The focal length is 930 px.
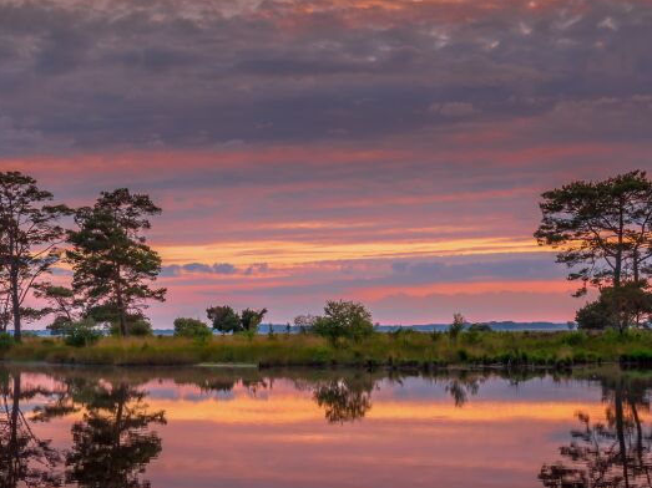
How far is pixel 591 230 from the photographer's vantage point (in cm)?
6600

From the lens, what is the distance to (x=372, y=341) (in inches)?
2113

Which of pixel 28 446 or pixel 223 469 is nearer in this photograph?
pixel 223 469

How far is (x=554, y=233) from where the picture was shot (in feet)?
218

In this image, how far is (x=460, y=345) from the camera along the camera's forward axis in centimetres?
5183

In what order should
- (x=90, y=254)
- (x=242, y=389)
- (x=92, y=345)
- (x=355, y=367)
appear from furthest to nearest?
1. (x=90, y=254)
2. (x=92, y=345)
3. (x=355, y=367)
4. (x=242, y=389)

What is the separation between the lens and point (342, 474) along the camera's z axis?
53.4ft

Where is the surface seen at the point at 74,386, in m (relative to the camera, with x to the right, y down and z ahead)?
(-10.88, 6.21, 40.54)

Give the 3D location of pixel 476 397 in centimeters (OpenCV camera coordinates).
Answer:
(512, 523, 3097)

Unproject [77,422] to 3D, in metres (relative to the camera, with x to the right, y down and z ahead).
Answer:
(-6.70, 4.86, 25.28)

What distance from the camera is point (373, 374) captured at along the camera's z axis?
4533cm

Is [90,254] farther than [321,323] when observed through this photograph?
Yes

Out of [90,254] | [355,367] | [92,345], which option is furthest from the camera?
[90,254]

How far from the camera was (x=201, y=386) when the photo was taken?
127ft

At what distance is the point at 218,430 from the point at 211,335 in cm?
3922

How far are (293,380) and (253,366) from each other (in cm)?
1130

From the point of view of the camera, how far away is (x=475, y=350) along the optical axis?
5062 centimetres

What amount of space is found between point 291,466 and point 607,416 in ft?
34.6

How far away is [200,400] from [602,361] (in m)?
26.7

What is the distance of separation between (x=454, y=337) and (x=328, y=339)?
7.44 m

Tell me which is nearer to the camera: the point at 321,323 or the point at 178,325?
the point at 321,323

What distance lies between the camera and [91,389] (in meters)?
38.6

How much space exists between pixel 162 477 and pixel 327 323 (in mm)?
39287
